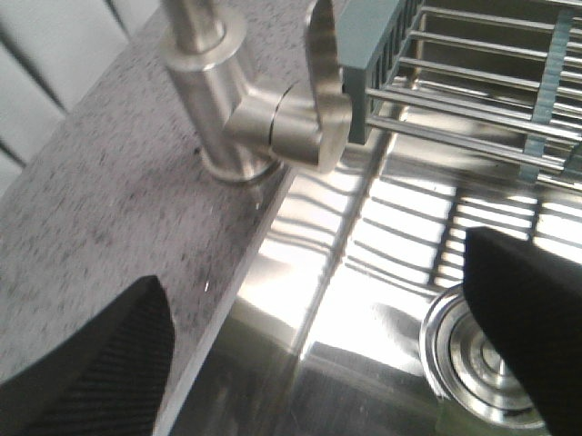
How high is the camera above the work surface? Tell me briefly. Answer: It's 23.8 centimetres up.
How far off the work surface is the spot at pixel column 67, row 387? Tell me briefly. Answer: Its height is 16.9 centimetres.
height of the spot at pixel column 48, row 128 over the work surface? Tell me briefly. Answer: It's 2.0 centimetres up.
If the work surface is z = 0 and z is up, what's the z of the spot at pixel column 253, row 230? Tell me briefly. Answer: Its height is 0.0 centimetres.
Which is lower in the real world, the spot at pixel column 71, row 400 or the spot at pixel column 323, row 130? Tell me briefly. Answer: It's the spot at pixel column 323, row 130.
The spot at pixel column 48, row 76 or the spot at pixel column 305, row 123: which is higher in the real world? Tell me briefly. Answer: It's the spot at pixel column 305, row 123.
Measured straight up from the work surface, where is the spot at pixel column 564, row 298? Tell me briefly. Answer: It's 16.2 centimetres up.
